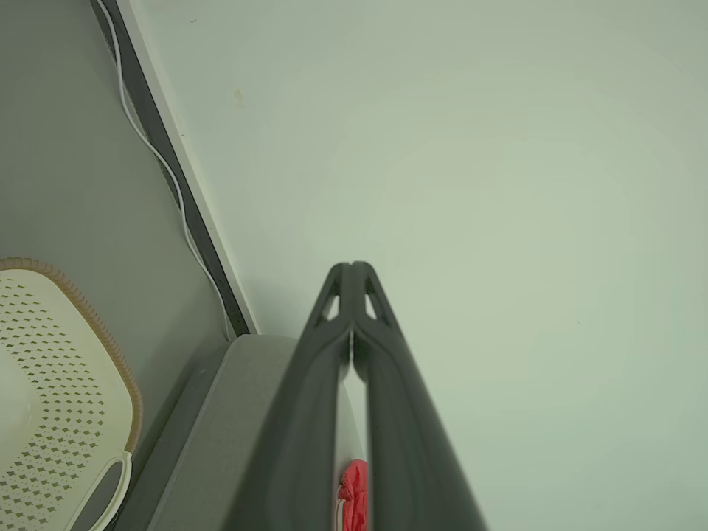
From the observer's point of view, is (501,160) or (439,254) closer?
(501,160)

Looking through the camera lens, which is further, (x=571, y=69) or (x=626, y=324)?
(x=626, y=324)

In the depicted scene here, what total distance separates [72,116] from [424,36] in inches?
19.52

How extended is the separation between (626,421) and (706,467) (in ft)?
0.61

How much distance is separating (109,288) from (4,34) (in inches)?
14.22

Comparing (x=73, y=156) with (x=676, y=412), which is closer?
(x=73, y=156)

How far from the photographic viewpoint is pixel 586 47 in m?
0.45

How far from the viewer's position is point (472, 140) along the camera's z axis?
55.1 centimetres

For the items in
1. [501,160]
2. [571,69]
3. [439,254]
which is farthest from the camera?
[439,254]

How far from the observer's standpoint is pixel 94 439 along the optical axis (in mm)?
394

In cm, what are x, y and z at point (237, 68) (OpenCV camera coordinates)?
(-17.7, -30.0, 52.6)

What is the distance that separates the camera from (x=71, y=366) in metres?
0.40

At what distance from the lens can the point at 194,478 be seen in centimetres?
49.0

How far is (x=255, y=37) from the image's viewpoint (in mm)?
494

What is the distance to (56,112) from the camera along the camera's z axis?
1.458 feet

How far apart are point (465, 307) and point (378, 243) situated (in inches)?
8.85

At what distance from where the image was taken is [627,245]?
609 millimetres

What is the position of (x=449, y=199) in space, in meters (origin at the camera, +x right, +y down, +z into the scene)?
(0.162, -0.112, 0.617)

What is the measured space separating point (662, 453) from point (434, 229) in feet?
2.36

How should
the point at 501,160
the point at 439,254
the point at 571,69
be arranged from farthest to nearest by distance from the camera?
the point at 439,254 → the point at 501,160 → the point at 571,69

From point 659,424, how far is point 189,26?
1.20 metres

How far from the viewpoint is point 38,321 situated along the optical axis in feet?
1.21

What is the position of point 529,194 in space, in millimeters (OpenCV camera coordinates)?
(281, -114, 585)
